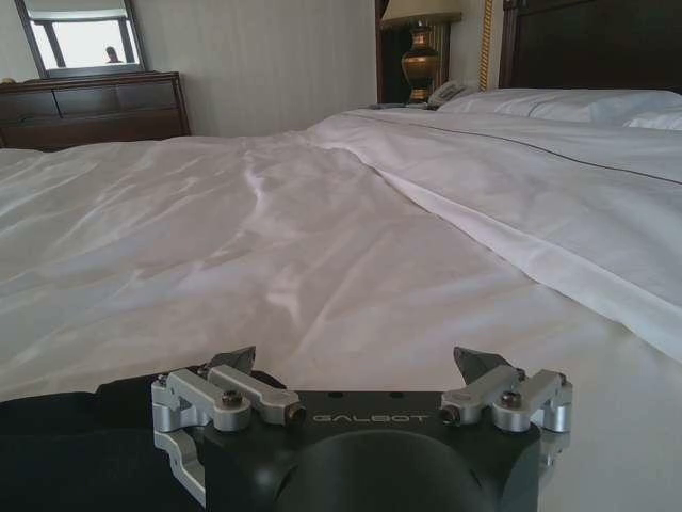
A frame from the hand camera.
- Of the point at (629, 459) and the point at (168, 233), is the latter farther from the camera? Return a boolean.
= true
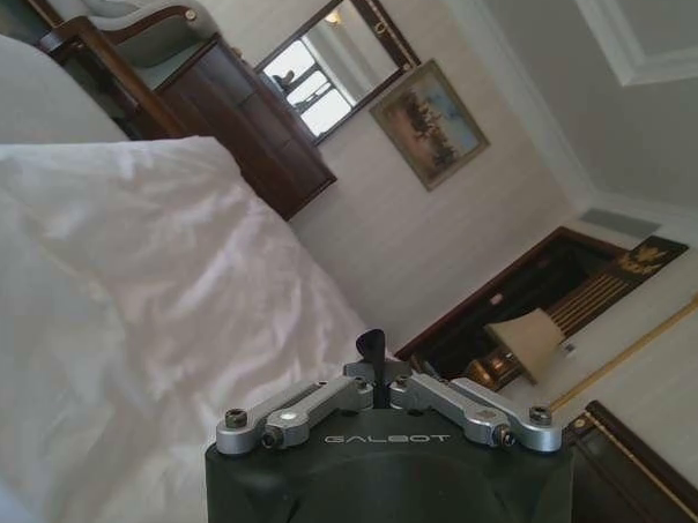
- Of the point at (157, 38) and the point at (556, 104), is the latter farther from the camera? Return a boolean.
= true
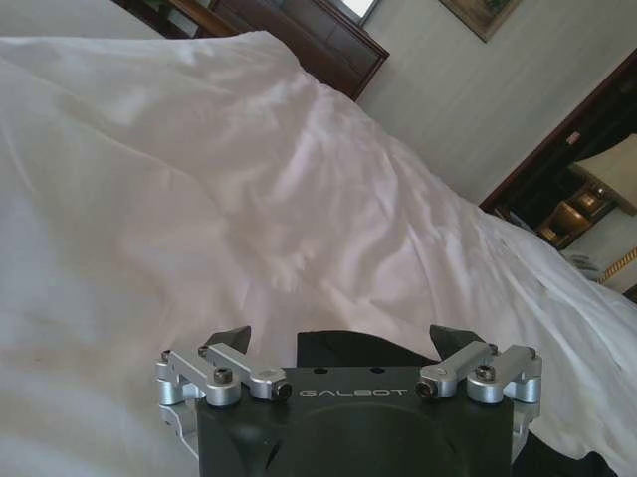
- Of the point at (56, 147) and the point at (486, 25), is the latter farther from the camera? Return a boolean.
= true
